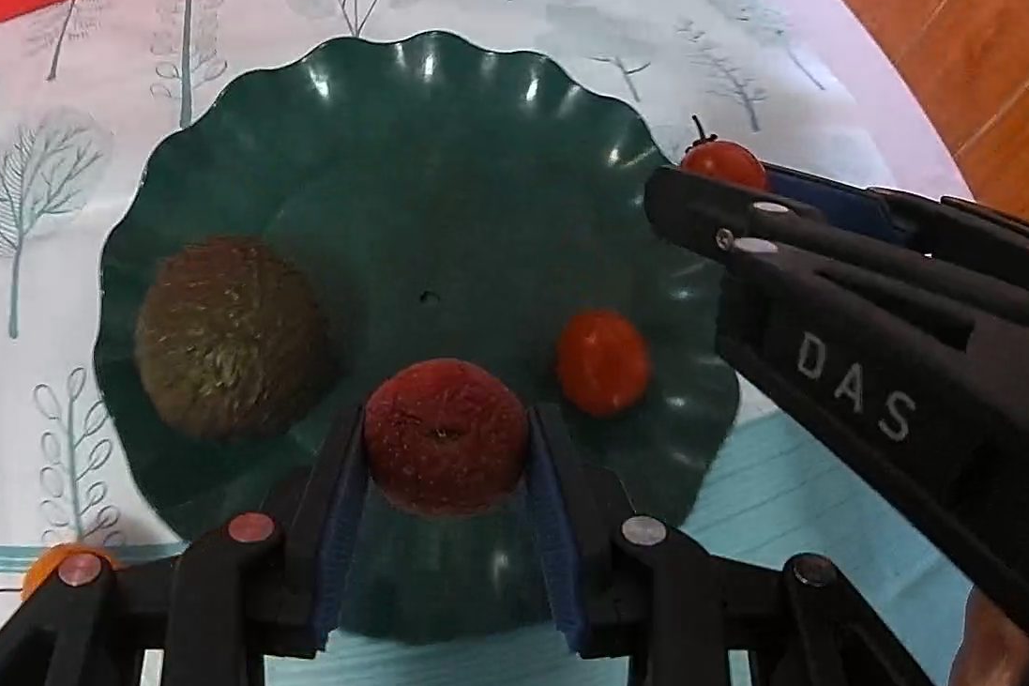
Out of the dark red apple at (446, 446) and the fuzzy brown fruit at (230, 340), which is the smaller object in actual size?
the dark red apple
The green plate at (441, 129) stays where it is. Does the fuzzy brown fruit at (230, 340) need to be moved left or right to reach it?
right
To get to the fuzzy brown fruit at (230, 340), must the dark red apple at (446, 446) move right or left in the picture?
left
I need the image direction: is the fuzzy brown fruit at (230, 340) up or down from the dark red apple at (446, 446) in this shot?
up
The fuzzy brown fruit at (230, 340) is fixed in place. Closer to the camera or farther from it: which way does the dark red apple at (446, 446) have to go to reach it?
farther
